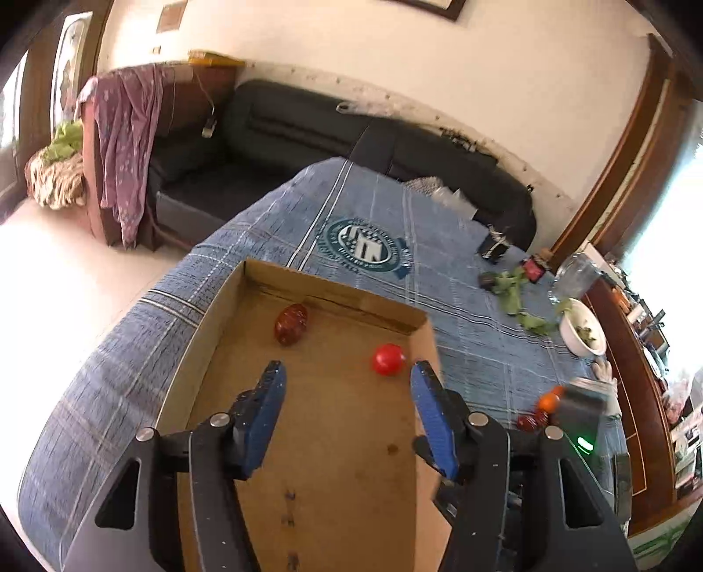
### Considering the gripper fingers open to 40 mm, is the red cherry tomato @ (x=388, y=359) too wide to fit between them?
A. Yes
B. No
B. No

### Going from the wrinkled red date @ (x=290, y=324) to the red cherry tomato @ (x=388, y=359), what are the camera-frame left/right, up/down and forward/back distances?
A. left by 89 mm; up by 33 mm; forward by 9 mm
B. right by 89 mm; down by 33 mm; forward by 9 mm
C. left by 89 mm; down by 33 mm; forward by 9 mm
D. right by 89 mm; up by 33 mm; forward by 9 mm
B. right by 89 mm; down by 33 mm; forward by 9 mm

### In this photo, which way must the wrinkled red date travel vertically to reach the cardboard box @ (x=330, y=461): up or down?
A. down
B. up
A. down

